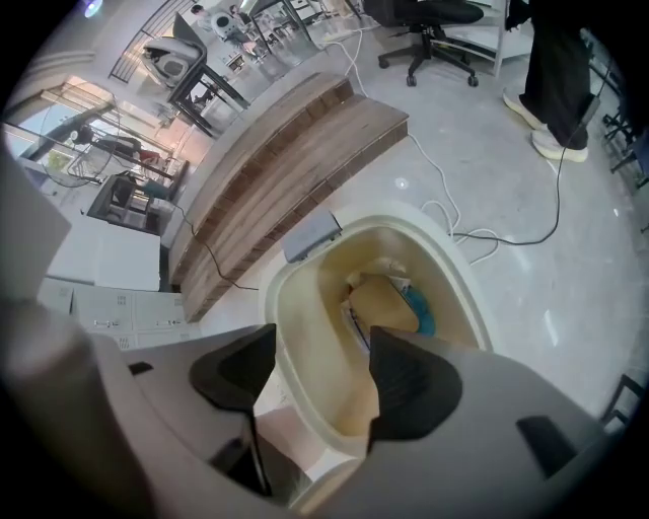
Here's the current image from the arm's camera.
From the camera's viewpoint, is the surface at <272, 151> closer in than the surface at <384, 224>?
no
From the camera's viewpoint, is the surface at <210, 294> closer in than the surface at <330, 160>?
no
Tell me the distance from the viewpoint to the surface at <339, 190>. (Unit: inches)
24.1 inches
Find the depth of the surface at <256, 242>. (Unit: inches)
25.1 inches
From where this photo was taken, how far away is the surface at <350, 197> (inches)?
23.1 inches
What's the straight distance from the surface at <272, 151> over to the surface at <384, 224> (inches)?
29.8 inches
